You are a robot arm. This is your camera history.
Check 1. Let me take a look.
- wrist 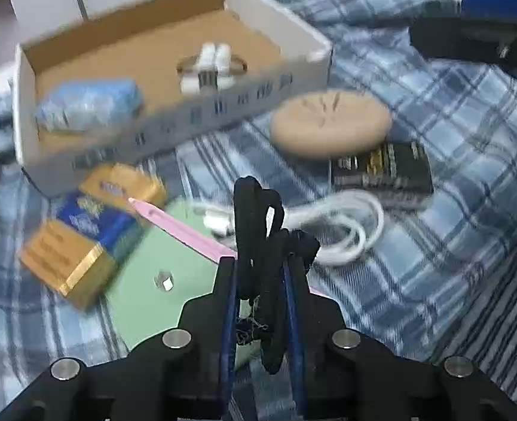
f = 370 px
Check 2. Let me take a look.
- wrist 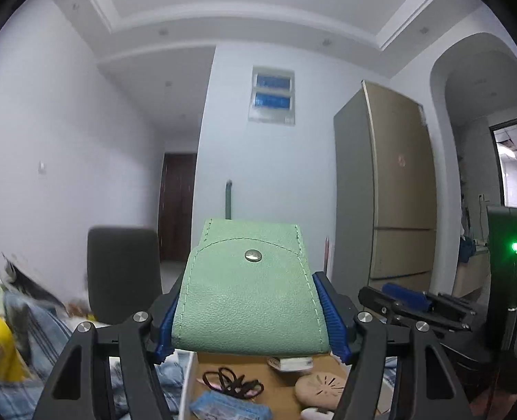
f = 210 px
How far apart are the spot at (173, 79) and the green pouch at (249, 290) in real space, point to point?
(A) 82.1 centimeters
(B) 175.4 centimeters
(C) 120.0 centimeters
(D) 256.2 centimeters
D
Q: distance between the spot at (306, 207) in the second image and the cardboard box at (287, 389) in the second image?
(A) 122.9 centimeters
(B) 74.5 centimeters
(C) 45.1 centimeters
A
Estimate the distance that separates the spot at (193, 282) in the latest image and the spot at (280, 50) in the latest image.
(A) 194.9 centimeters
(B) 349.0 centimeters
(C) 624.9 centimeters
A
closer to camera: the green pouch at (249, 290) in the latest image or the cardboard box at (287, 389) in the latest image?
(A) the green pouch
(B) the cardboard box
A
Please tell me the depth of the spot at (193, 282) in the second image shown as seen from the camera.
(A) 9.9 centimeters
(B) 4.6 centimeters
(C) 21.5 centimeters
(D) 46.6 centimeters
A
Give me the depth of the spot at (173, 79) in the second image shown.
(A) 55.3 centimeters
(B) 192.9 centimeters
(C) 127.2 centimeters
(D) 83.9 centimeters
B
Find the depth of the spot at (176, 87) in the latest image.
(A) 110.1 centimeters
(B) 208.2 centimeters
B
